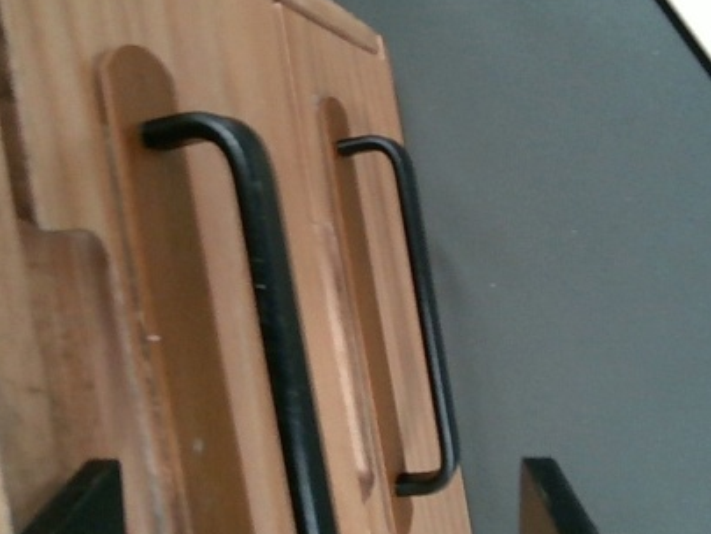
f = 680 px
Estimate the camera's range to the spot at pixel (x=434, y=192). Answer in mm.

434

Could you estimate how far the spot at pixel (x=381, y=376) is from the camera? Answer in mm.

324

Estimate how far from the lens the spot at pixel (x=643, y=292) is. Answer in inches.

15.7

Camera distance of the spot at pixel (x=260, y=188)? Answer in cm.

16.4

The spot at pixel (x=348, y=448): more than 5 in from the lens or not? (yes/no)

Yes.

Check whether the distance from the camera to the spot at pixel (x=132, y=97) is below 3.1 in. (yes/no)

No.

